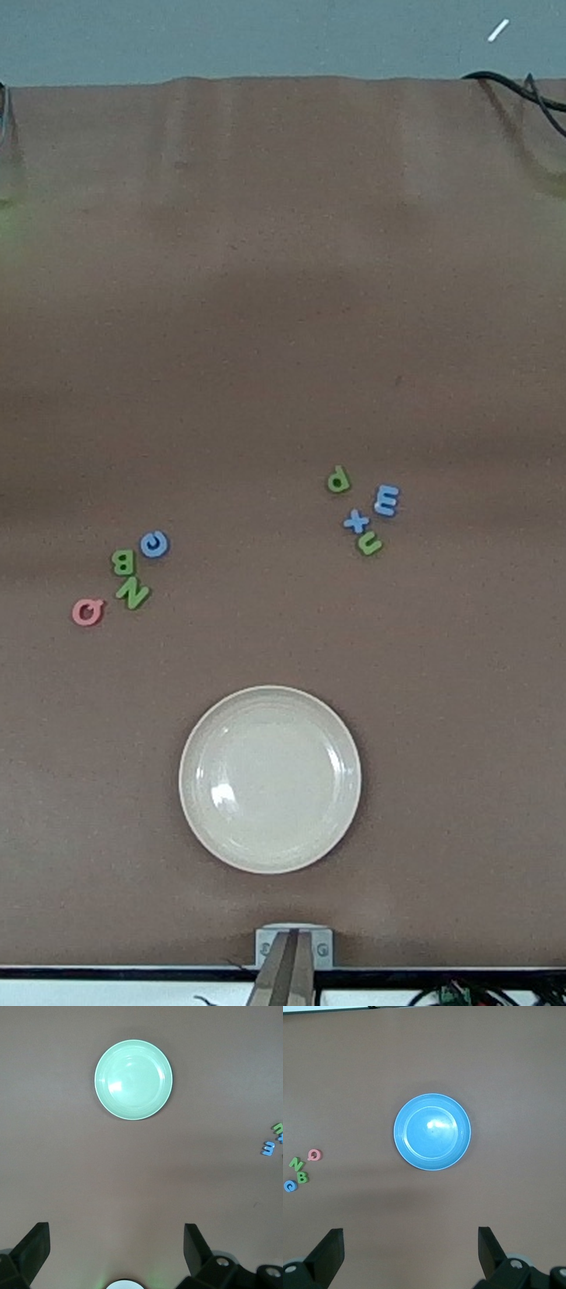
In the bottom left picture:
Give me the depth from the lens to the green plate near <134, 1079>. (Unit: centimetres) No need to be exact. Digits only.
61
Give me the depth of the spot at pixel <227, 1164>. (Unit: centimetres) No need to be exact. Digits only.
65
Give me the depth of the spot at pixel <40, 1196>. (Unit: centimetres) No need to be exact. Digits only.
66
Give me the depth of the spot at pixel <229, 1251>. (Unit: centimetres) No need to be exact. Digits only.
69
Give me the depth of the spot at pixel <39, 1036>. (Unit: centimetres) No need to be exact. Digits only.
59
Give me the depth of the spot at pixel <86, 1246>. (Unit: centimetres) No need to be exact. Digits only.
69
